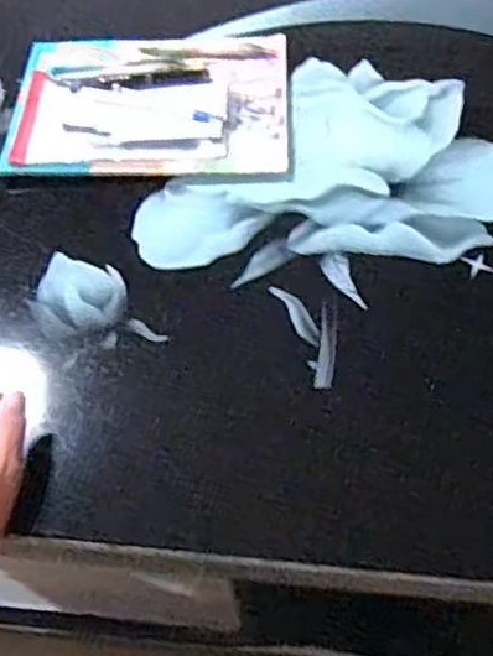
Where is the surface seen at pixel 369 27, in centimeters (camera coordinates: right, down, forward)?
(13.1, -31.9, 78.0)

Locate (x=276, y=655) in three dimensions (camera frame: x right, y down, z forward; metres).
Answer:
(0.033, 0.347, 0.825)

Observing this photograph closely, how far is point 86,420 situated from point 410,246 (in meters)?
0.29

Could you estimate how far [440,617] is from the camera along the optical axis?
799 mm

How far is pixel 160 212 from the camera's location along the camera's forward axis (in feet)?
2.16

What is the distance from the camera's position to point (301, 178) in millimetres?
667

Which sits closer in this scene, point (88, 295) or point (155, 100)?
point (88, 295)

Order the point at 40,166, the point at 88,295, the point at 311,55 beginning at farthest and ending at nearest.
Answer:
the point at 311,55 → the point at 40,166 → the point at 88,295

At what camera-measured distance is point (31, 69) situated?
2.421 ft

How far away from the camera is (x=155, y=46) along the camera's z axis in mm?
755

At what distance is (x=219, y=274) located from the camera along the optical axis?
62.5 cm

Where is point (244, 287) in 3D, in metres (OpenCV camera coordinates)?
(-0.001, -0.034, 0.621)

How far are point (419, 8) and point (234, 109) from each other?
262mm

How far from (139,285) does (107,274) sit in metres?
0.03

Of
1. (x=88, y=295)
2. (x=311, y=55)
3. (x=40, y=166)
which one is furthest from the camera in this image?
(x=311, y=55)

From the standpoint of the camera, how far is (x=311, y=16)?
2.562 ft

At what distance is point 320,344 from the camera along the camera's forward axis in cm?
58.8

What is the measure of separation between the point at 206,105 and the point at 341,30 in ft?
0.62

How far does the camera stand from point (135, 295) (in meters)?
0.62

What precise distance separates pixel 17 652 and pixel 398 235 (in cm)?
54.3

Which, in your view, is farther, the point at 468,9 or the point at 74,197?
the point at 468,9

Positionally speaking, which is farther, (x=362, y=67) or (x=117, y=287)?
(x=362, y=67)

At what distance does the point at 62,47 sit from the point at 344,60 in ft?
0.96
